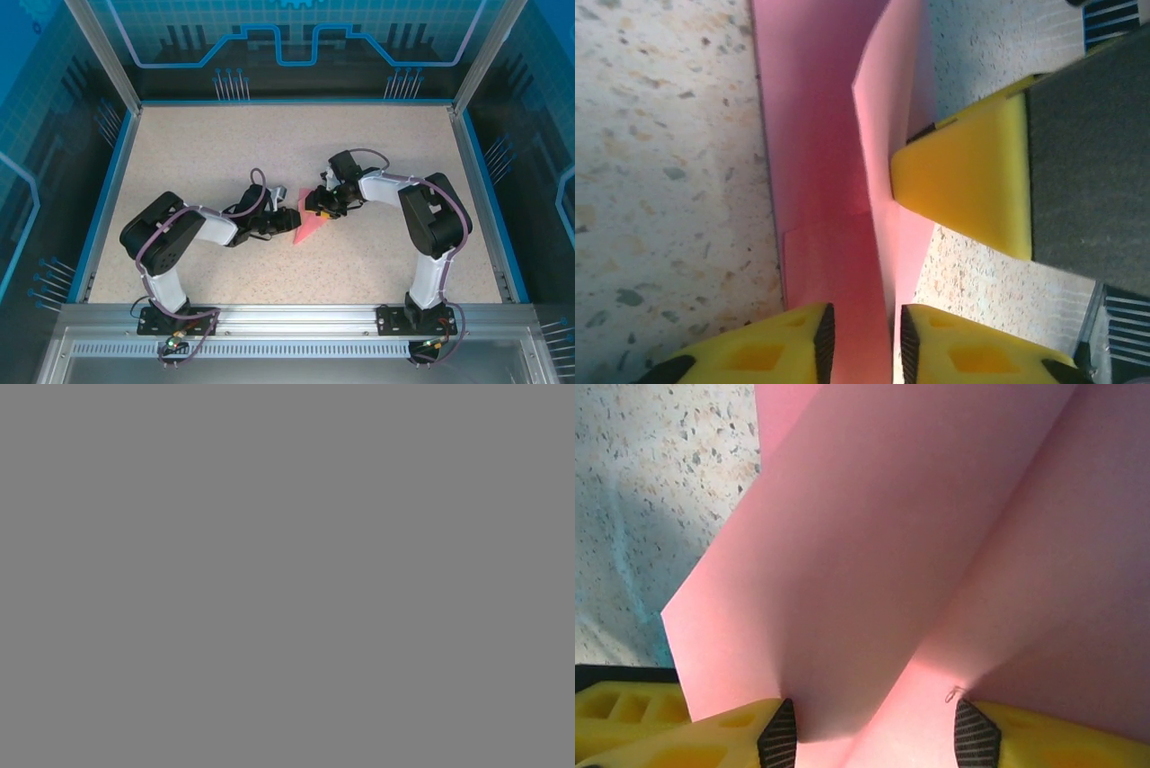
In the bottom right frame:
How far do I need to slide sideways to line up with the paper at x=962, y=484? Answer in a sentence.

The left/right displacement of the paper at x=962, y=484 relative to the tool tip is 12mm right.

